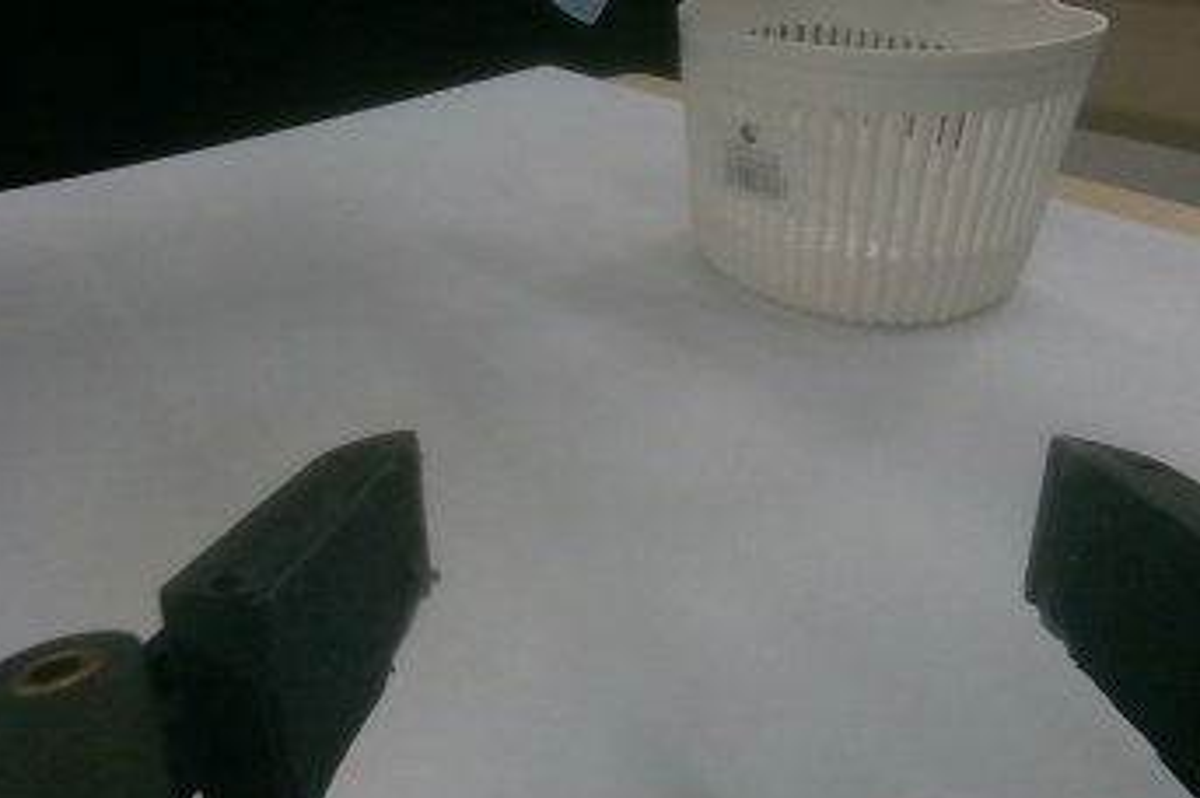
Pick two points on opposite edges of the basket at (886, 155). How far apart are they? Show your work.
Actual size ≈ 14.0 cm
Edges: (687, 164), (1058, 164)
Size in pixels = 1058 − 687 = 371 px
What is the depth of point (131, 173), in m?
0.456
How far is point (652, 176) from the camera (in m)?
0.433
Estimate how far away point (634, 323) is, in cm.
31.0
